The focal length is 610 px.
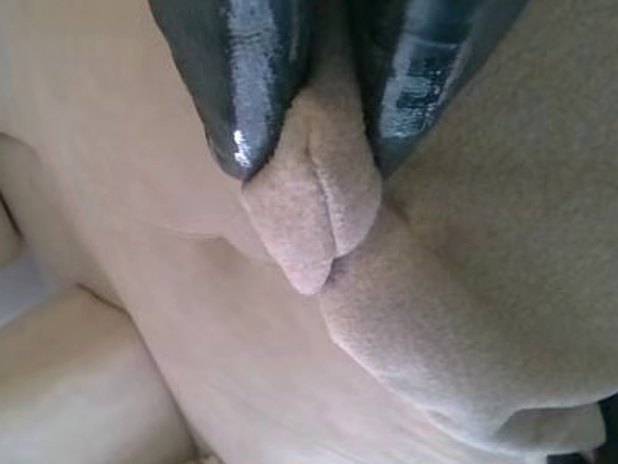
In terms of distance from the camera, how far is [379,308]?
103 mm

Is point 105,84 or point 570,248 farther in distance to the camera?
point 105,84

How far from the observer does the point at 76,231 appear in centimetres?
92.7

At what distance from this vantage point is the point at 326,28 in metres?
0.07

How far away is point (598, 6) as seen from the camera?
0.325ft

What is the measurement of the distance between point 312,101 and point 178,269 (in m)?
0.70

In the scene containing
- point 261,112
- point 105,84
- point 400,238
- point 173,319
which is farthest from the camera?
point 173,319

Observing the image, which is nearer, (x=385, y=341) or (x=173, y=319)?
(x=385, y=341)

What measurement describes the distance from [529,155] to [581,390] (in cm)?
5.0

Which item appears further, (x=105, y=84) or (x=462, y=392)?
(x=105, y=84)

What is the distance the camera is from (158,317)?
873 millimetres

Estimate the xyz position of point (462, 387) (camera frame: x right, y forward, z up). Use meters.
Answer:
(0.027, 0.114, -0.028)

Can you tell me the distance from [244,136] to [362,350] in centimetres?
5.0

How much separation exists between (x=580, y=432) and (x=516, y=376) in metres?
0.04

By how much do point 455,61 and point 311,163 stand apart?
1.9cm

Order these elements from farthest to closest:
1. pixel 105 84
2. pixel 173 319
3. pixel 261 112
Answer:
pixel 173 319 > pixel 105 84 > pixel 261 112

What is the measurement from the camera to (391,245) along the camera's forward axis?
0.10 metres

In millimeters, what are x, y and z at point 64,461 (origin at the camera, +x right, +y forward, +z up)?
(-403, 973, -377)

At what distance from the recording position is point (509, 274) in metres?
0.11

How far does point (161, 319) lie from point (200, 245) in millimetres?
237

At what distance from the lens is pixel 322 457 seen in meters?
0.80

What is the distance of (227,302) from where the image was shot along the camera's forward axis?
72.1 centimetres

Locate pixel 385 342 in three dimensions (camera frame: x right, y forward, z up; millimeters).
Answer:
(13, 106, -19)
